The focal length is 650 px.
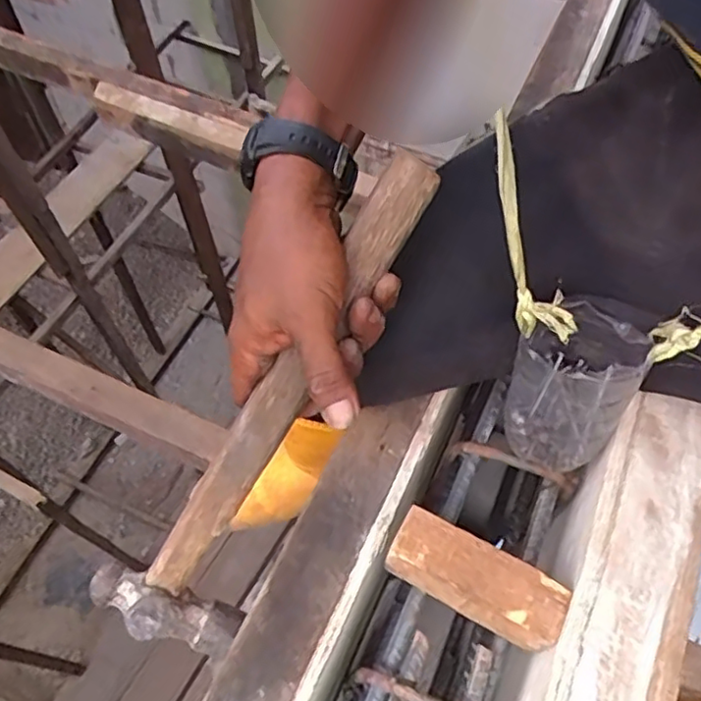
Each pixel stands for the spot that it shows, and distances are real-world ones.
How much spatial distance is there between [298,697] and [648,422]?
26.5cm

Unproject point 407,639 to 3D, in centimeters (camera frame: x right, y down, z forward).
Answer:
(3.5, 17.7, 39.6)

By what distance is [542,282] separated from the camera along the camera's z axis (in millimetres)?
370

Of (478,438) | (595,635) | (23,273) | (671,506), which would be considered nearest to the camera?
(595,635)

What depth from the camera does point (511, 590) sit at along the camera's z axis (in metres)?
0.36

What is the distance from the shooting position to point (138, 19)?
2.00 m

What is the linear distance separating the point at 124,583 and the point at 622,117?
40.4cm

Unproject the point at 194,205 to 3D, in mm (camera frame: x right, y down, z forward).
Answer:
(-613, -570, 2550)

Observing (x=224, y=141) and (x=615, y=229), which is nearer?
(x=615, y=229)

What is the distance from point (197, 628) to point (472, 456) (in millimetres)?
211

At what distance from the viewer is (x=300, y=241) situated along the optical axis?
1.092 ft

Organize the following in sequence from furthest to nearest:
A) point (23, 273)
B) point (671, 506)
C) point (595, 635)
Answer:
point (23, 273)
point (671, 506)
point (595, 635)

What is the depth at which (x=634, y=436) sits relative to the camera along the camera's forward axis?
402mm

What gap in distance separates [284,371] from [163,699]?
1.49 meters

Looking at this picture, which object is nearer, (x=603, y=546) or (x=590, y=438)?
(x=603, y=546)

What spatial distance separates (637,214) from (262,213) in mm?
210

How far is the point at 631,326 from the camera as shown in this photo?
0.37 metres

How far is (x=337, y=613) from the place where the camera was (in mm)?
381

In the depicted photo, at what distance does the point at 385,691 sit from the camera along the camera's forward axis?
0.38m

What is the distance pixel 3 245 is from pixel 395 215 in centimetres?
265.8

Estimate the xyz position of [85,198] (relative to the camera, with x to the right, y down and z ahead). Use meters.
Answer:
(-1.036, -0.594, 2.537)

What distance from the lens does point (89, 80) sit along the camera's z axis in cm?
125.1

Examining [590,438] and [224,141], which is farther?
[224,141]
